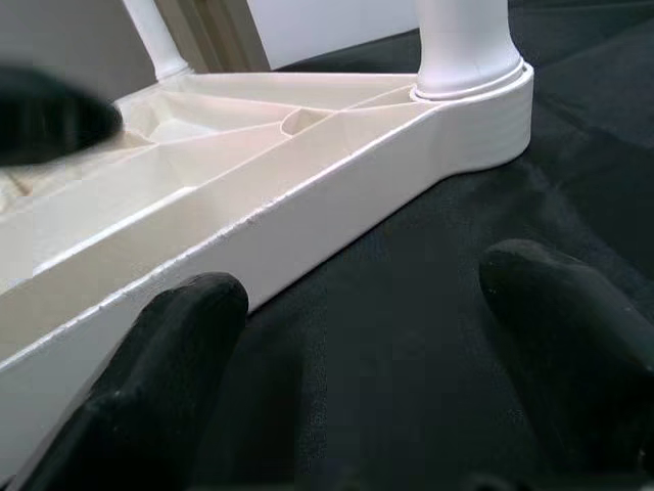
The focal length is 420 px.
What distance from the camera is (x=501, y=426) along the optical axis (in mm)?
96

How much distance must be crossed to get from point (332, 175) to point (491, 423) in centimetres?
8.9

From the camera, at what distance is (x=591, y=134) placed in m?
0.180

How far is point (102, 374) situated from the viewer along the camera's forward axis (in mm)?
64

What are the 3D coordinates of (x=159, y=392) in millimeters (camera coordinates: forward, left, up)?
(63, 25, -23)

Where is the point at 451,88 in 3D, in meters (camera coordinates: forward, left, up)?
(0.165, -0.050, 0.061)

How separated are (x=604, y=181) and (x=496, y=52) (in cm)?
6.3

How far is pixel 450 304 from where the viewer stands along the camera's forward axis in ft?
0.399

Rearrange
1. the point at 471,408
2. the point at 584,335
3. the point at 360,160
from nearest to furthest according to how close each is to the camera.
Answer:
1. the point at 584,335
2. the point at 471,408
3. the point at 360,160

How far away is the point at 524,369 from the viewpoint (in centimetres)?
9.4

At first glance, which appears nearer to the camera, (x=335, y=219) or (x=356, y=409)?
(x=356, y=409)

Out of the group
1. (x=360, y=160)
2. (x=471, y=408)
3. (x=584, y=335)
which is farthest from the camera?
(x=360, y=160)

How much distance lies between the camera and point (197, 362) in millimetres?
75

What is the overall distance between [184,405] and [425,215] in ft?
0.385

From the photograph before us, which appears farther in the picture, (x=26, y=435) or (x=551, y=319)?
(x=26, y=435)

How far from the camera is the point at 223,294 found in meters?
0.092

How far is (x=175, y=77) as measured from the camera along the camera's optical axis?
0.411 m

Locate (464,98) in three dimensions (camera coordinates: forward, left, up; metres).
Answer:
(0.163, -0.054, 0.056)

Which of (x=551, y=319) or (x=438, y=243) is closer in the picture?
(x=551, y=319)

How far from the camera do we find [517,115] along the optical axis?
17.0 cm

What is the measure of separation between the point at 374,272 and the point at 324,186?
1.36 inches

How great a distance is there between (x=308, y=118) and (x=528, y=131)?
102 millimetres

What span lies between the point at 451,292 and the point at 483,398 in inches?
1.34
